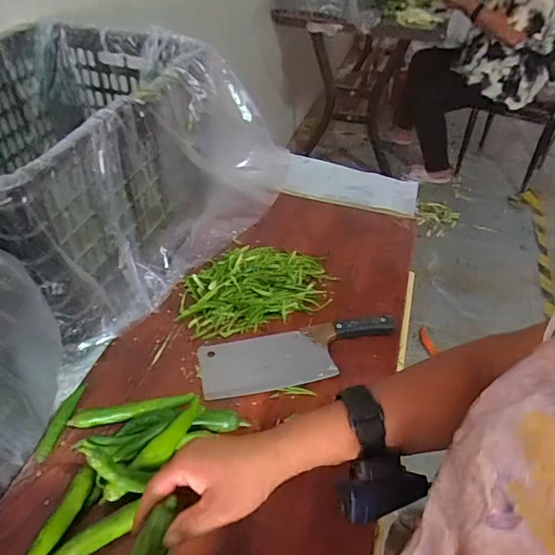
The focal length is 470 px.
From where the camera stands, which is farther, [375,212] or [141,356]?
[375,212]

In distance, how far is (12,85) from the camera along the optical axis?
816 mm

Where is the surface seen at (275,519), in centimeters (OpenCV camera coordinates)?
(-0.2, 25.4, 49.6)

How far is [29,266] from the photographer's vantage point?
53.0cm

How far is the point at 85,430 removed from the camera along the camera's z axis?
0.562 m

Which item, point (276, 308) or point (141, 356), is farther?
point (276, 308)

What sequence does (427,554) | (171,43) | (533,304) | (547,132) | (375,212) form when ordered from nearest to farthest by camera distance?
(427,554), (171,43), (375,212), (533,304), (547,132)

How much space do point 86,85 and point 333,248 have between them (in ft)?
1.873

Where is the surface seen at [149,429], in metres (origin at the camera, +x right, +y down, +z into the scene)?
(-0.151, 0.179, 0.556)

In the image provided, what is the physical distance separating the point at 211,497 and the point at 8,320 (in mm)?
243

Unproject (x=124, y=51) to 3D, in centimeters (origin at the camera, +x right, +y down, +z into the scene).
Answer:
(-26.9, -39.9, 83.2)

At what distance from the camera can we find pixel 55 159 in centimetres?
49.6

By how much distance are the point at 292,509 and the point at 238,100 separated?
62.9 cm

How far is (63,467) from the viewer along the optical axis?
0.535 m

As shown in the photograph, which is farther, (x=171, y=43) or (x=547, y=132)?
(x=547, y=132)

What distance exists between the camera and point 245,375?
0.638 meters

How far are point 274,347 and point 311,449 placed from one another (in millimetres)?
297

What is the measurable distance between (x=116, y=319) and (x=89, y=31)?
1.724ft

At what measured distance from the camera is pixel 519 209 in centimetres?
230.4

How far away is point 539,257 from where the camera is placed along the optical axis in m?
2.077

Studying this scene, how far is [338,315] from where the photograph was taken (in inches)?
28.97

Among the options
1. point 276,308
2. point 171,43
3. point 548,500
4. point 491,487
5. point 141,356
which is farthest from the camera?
point 171,43

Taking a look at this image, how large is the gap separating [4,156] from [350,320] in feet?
2.173
